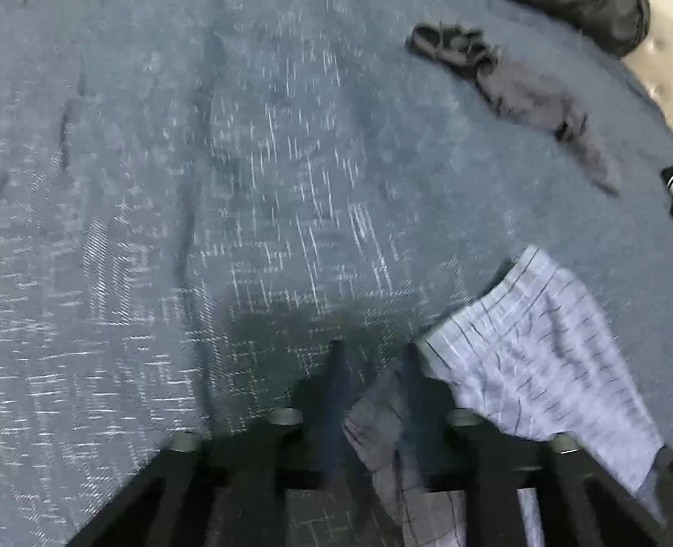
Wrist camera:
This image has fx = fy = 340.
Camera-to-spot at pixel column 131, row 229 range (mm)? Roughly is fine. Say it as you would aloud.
one hundred forty-four millimetres
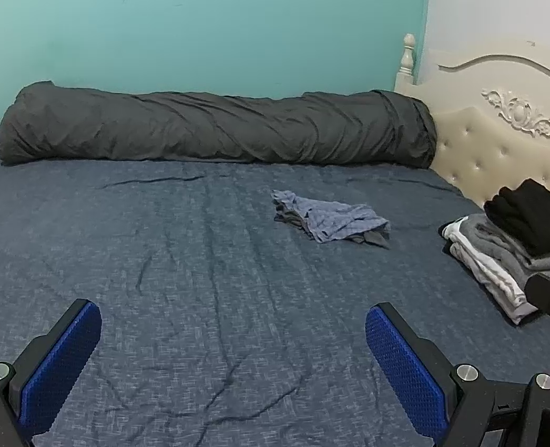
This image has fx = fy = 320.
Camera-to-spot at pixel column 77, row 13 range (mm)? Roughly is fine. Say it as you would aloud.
nine hundred twenty-one millimetres
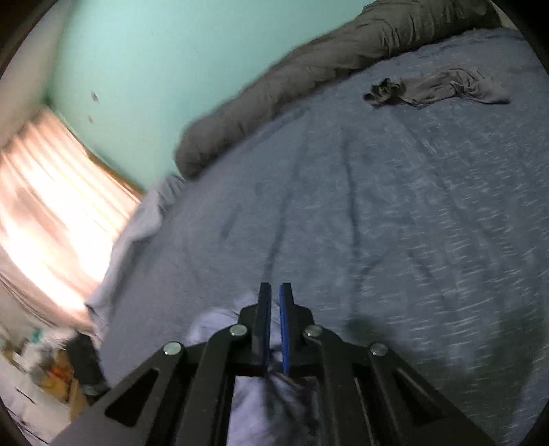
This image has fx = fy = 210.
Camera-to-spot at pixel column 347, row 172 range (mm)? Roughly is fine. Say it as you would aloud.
two hundred seventy millimetres
